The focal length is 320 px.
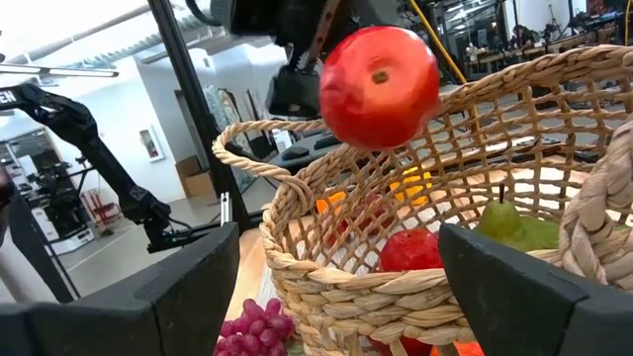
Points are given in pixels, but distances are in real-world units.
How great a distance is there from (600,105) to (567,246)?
0.754 ft

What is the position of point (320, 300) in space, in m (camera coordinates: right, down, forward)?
(0.003, 0.056, 0.152)

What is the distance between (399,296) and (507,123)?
9.61 inches

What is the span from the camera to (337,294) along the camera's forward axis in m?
0.141

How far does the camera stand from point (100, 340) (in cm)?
4.5

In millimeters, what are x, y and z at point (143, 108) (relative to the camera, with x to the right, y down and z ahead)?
(-2804, -1176, 5262)

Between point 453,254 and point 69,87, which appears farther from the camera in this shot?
point 69,87

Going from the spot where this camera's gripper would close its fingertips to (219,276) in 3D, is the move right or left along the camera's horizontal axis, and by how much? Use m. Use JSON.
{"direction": "left", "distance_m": 0.036}

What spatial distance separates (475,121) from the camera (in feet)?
0.996

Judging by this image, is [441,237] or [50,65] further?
[50,65]

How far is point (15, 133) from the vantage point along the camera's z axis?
447.3cm

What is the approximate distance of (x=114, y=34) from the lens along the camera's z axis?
4.707 m

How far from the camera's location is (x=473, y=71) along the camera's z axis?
16.059ft

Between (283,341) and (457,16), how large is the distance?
5.536m

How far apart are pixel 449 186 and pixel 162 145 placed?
573.1 cm

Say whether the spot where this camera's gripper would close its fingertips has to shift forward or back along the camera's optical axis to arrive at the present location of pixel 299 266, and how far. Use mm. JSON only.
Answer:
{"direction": "forward", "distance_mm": 49}

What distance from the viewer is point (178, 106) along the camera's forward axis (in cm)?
545.0

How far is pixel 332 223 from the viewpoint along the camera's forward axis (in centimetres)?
32.8

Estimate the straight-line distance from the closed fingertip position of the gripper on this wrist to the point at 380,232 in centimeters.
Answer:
27.1

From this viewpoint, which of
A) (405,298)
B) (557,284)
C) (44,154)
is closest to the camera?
(557,284)

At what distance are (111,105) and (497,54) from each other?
6.022 metres

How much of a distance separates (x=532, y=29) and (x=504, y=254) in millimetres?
6092

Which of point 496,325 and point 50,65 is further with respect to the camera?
point 50,65

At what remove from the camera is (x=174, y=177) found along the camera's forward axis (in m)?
5.461

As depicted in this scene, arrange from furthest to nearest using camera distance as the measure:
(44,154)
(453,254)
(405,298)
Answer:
(44,154) → (405,298) → (453,254)

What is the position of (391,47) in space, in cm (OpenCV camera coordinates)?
(4.2, -7.4, 18.1)

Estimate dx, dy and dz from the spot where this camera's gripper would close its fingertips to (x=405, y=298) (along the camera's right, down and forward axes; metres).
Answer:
(0.023, 0.025, 0.011)
